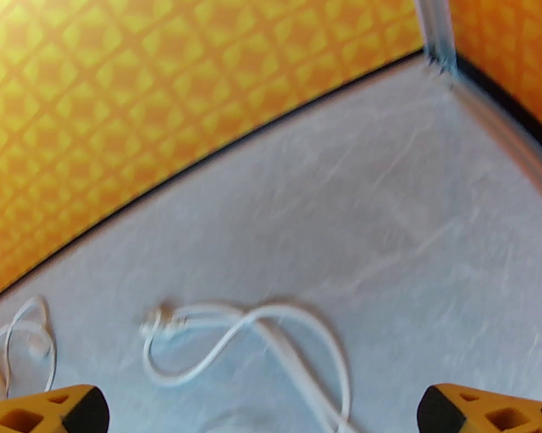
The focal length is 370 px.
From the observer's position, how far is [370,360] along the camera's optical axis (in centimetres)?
30.0

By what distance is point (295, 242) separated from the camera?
39.9 centimetres

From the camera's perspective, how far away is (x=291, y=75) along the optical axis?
49.0cm

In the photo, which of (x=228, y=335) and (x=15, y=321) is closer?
(x=228, y=335)

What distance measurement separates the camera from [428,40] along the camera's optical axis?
1.577ft

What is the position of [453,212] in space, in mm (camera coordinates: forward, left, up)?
(339, -184, 4)

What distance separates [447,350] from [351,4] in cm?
42.8

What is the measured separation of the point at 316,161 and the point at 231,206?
0.120 m

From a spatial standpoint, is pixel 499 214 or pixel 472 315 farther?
pixel 499 214

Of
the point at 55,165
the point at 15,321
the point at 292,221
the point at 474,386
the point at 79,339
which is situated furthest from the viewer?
the point at 15,321

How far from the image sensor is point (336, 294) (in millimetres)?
347

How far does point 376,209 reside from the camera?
379 millimetres

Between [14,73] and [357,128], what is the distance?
459 millimetres

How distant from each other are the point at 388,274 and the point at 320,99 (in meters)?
0.297

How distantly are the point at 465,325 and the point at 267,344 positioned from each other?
18.9 cm

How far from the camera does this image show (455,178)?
0.357 m

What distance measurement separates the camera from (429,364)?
10.84 inches

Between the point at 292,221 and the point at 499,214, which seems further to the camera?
the point at 292,221

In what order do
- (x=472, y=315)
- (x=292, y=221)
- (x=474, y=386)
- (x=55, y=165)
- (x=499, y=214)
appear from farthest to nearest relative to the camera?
1. (x=55, y=165)
2. (x=292, y=221)
3. (x=499, y=214)
4. (x=472, y=315)
5. (x=474, y=386)

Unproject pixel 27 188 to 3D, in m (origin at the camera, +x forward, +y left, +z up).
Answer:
(0.494, 0.391, 0.046)

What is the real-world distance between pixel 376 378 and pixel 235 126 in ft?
1.284

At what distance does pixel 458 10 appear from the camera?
1.286ft

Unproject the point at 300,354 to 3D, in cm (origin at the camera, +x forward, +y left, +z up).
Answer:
(32.8, -2.9, -12.8)
